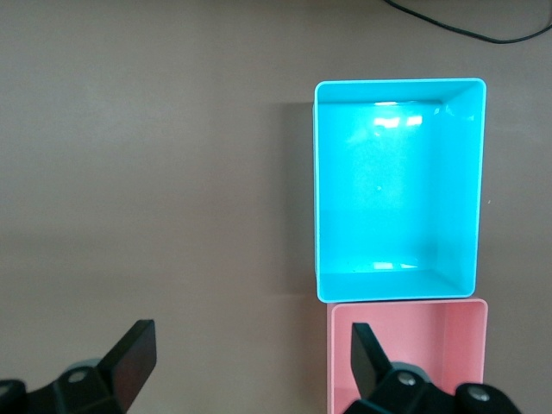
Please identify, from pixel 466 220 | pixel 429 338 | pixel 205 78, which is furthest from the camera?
pixel 429 338

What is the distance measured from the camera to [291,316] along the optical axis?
1.985 ft

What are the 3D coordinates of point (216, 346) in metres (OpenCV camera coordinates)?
(-0.114, 0.253, 0.610)

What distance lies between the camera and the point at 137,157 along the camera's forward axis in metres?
0.565

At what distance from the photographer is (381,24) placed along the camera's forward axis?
54.4 centimetres

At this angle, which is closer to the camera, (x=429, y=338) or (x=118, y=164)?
(x=118, y=164)

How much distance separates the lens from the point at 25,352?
1.985 ft

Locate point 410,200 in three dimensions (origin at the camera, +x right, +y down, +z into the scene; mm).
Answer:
(232, -14, 582)

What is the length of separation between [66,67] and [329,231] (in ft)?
1.697

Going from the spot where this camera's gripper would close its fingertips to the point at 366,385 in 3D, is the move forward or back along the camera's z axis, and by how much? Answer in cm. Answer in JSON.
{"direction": "back", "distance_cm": 4.3}

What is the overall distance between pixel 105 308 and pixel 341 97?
0.549 metres

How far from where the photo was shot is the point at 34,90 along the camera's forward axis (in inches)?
21.59

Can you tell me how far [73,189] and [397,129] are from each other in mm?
563

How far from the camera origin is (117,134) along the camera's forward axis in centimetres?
56.0

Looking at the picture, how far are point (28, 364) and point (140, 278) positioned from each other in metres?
0.269

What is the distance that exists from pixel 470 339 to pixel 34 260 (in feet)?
2.484

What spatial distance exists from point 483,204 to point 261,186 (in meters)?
0.392

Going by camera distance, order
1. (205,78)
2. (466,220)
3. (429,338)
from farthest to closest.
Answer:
(429,338)
(205,78)
(466,220)

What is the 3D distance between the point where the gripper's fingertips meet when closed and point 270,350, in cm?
49.2

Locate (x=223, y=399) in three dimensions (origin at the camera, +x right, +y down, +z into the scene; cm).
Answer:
(-10.2, 36.0, 62.4)

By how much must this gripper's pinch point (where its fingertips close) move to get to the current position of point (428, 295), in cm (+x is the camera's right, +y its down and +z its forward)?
(23.9, 7.2, 34.0)

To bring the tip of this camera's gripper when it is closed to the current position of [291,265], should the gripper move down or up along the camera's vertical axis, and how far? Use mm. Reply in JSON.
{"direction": "down", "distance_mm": 41}

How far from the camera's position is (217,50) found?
0.545m

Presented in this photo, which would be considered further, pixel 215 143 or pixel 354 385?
pixel 354 385

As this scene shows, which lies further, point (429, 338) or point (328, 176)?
point (429, 338)

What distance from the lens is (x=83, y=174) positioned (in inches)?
22.33

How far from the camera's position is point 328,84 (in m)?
0.457
